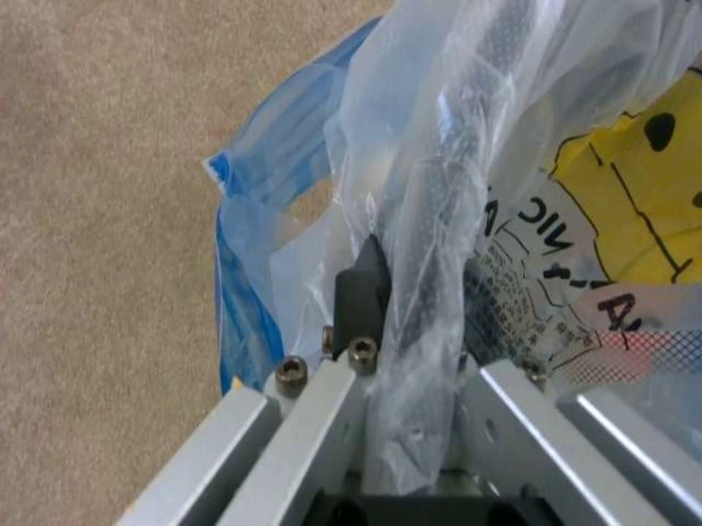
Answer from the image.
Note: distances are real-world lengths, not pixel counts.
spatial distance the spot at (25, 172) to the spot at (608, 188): 19in
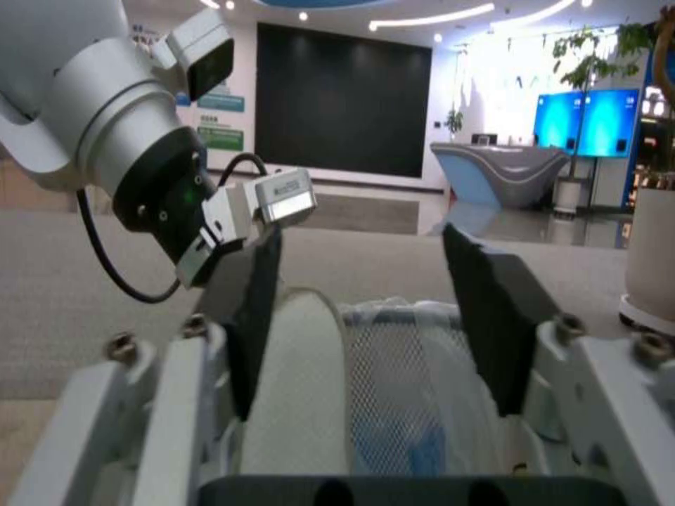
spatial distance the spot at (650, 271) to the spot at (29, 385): 83in
